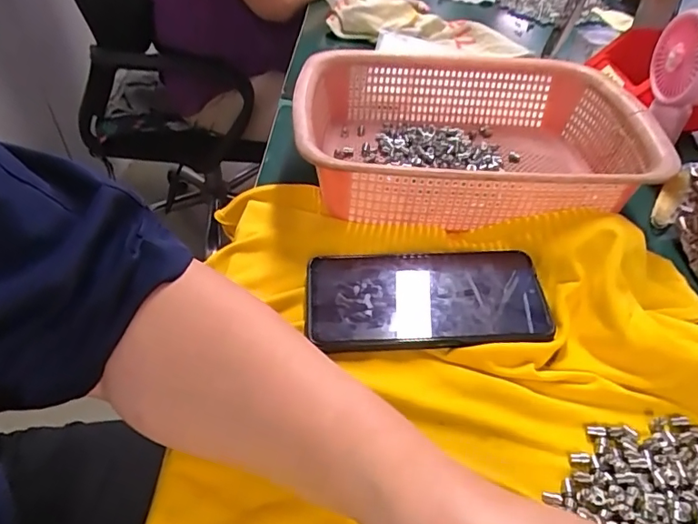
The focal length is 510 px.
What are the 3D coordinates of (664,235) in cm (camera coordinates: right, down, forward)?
(27.8, -2.3, 44.4)

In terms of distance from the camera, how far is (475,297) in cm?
34.7

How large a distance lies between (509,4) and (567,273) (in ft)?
2.482

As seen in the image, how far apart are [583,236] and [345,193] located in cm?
17.3

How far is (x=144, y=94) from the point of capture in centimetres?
122.8

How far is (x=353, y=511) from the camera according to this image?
19.0 centimetres

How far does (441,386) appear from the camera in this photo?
0.312 m

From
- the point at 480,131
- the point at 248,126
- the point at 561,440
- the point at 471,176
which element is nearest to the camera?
the point at 561,440

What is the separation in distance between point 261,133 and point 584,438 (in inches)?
35.71

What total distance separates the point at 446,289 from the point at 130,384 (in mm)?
208

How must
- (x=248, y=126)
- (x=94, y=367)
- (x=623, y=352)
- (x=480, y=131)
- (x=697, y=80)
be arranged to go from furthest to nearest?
(x=248, y=126), (x=480, y=131), (x=697, y=80), (x=623, y=352), (x=94, y=367)

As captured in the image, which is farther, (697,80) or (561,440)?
(697,80)

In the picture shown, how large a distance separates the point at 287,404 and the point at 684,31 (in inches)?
18.53

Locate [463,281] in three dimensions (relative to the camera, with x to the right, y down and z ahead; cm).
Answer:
(8.2, 1.4, 35.8)

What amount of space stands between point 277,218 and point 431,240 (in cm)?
12.7

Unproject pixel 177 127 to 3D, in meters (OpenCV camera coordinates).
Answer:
(-0.384, -0.300, 1.153)

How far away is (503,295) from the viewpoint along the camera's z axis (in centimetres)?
34.6

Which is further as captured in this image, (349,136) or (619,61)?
(619,61)

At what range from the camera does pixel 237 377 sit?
8.72 inches

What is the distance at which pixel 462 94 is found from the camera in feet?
1.752

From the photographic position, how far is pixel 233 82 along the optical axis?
1017mm

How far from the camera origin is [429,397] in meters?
0.308

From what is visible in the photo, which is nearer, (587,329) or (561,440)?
(561,440)
